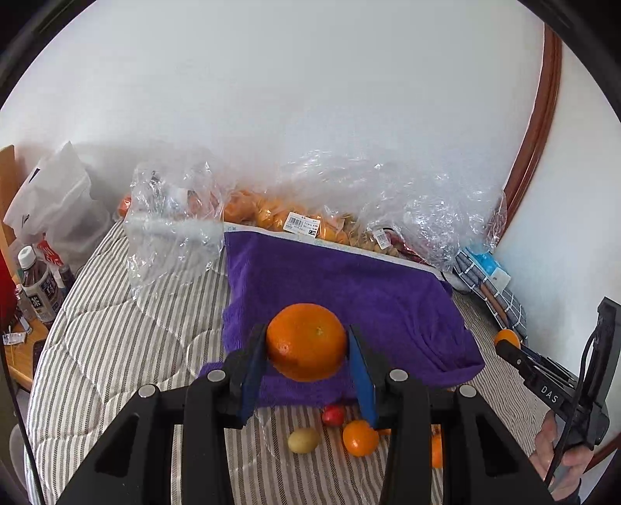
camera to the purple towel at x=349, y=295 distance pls About 328 mm.
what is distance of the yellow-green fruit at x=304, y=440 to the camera About 155 mm.
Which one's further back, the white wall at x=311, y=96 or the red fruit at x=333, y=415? The white wall.
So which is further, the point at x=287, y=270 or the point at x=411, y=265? The point at x=411, y=265.
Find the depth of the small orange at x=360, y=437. About 162 mm.
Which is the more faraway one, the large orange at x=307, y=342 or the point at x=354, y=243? The point at x=354, y=243.
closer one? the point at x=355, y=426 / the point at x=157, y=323 The point at x=355, y=426.
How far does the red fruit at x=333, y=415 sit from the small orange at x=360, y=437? About 32 mm.
